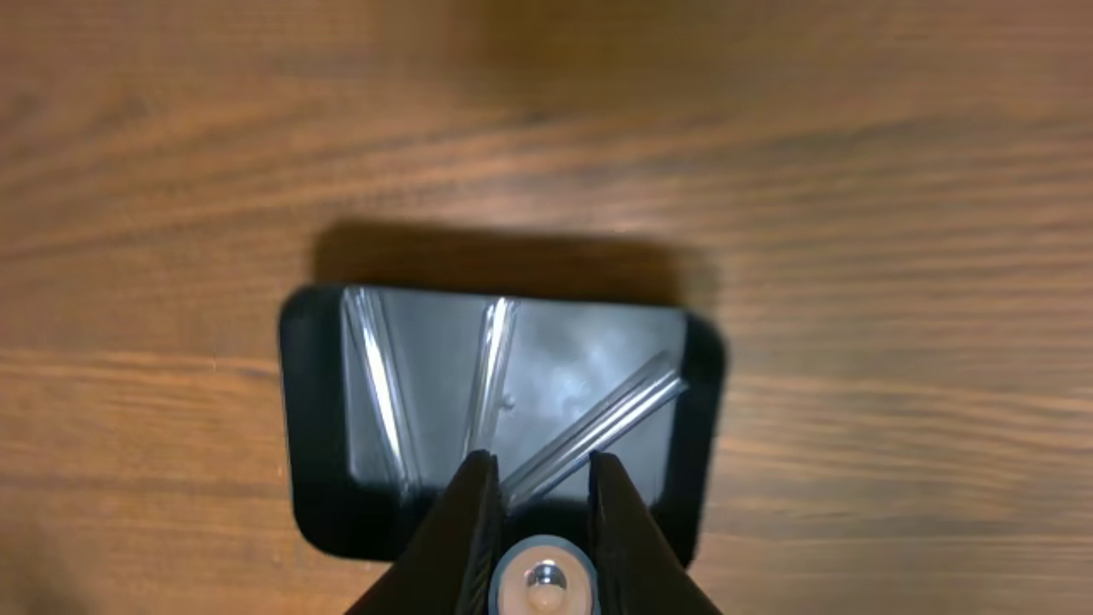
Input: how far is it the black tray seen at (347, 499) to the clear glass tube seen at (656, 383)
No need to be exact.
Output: 17 cm
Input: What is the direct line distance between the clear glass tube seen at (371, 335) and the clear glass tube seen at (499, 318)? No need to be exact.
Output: 6 cm
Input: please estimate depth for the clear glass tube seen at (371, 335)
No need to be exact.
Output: 27 cm
